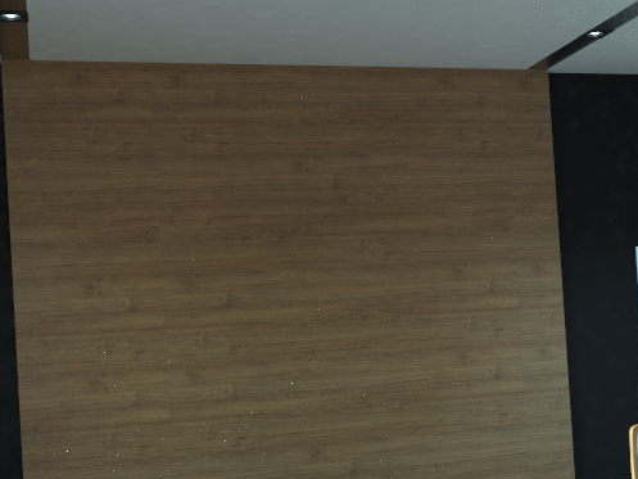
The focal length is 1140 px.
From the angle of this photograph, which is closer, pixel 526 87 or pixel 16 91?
pixel 16 91

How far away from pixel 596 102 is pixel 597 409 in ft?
8.88

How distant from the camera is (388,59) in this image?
922 centimetres

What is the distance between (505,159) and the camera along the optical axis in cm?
961

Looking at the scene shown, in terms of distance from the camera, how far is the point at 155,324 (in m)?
8.80

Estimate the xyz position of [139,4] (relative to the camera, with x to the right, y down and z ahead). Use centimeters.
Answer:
(-114, -150, 755)

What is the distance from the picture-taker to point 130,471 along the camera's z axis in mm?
8642

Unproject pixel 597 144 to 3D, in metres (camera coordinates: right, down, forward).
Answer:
(2.46, -0.84, 9.93)

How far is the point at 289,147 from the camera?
30.1 ft

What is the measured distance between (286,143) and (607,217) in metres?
2.93

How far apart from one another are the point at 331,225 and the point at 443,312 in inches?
46.2

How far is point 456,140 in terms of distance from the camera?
375 inches

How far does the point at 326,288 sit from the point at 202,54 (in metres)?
2.04

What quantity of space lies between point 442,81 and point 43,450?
432 cm

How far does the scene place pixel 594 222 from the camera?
985 centimetres

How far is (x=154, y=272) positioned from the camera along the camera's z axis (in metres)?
8.85

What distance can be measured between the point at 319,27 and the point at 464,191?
206 centimetres

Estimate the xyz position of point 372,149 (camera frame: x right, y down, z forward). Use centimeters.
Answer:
(44, -73, 934)

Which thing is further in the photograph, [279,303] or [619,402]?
[619,402]

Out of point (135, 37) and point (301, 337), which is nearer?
point (135, 37)

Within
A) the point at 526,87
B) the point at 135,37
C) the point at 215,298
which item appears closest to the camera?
the point at 135,37

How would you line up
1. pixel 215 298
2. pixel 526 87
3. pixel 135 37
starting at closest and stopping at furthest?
pixel 135 37, pixel 215 298, pixel 526 87

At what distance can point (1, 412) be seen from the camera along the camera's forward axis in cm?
859
